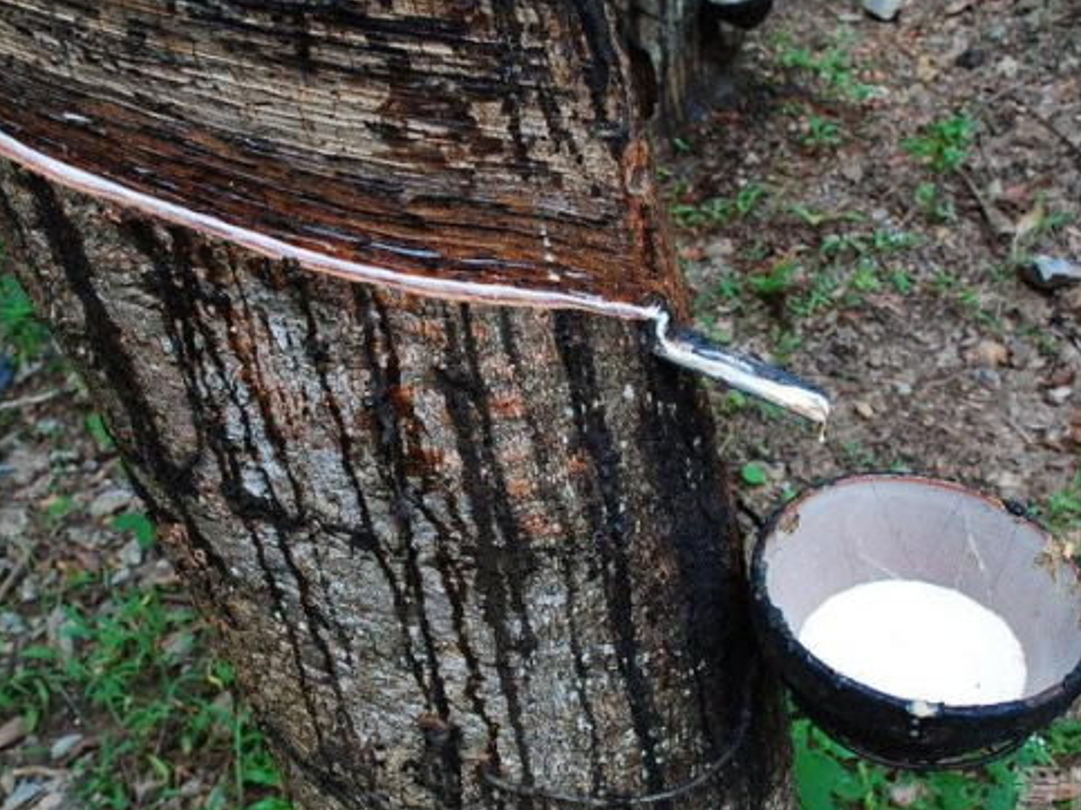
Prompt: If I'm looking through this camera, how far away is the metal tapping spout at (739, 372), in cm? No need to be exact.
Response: I'd say 44 cm.

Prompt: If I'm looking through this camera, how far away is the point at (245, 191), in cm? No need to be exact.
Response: I'd say 39 cm.

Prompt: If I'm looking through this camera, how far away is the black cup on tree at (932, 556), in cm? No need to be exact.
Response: I'd say 59 cm.

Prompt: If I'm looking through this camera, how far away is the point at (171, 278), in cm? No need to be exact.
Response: I'd say 40 cm.

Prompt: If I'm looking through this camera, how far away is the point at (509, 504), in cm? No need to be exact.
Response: I'd say 44 cm.

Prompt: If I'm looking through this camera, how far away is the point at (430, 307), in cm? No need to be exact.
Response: I'd say 40 cm.

